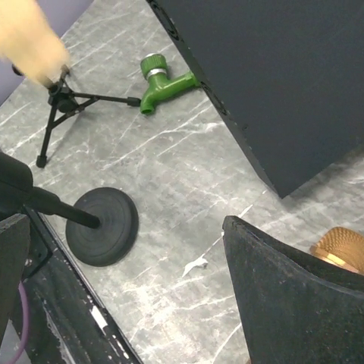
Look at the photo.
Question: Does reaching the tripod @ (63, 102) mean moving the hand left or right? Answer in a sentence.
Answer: With the gripper as reference, the tripod @ (63, 102) sits to the left.

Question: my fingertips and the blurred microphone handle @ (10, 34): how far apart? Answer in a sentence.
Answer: The gap between the jaw tips and the blurred microphone handle @ (10, 34) is about 9.7 cm.

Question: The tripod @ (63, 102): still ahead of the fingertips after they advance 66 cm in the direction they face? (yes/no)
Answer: No

